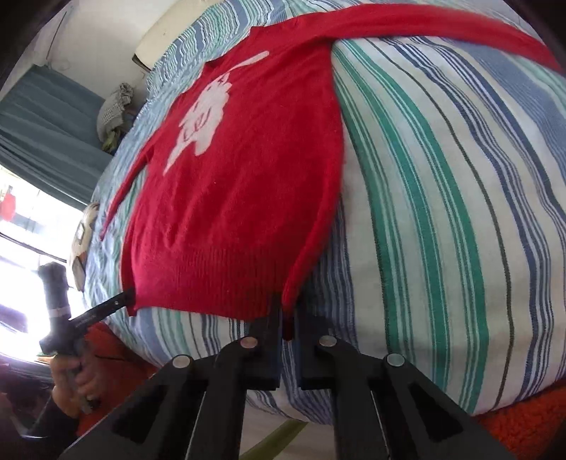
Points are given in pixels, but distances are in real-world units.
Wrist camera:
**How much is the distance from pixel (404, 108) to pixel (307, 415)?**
8.5 inches.

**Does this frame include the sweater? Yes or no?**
Yes.

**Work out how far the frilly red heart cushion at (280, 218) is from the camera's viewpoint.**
No frilly red heart cushion in this image.

